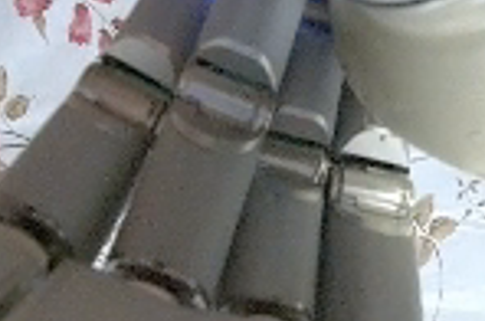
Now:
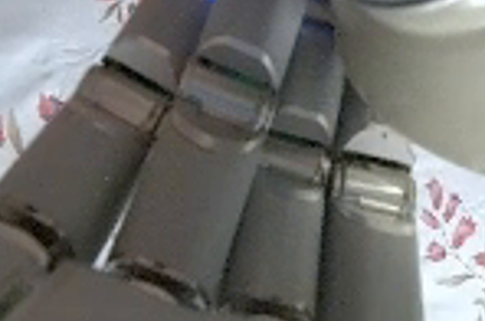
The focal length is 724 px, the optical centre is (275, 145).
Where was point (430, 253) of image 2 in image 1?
out of view
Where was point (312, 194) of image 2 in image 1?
moved
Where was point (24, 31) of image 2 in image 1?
hidden
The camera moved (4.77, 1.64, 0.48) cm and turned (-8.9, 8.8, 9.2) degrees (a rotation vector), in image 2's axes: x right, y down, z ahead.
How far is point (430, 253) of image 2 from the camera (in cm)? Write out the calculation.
Match in image 1: out of view, so can't triangulate
Estimated depth ≈ 61.3 cm
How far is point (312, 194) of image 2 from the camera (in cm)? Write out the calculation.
Match in image 1: it moved, so can't triangulate
Estimated depth ≈ 12.0 cm
